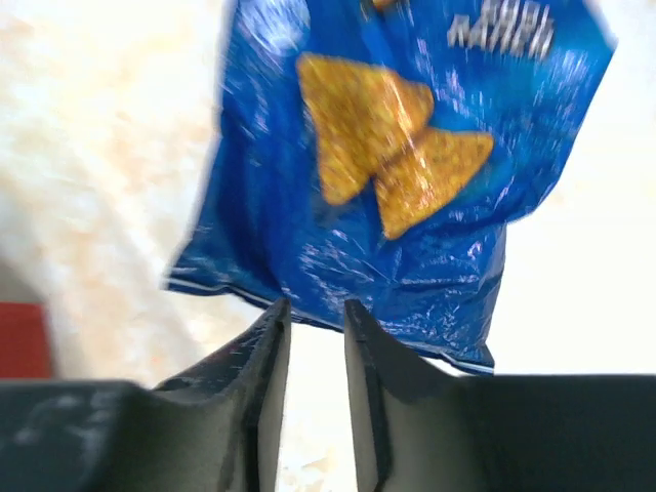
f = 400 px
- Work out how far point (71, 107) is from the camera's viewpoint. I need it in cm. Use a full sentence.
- The camera depth at point (71, 107) is 23.8 centimeters.
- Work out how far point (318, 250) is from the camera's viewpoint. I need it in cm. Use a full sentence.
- The camera depth at point (318, 250) is 19.3 centimeters.
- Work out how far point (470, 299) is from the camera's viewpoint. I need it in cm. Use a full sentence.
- The camera depth at point (470, 299) is 19.0 centimeters.
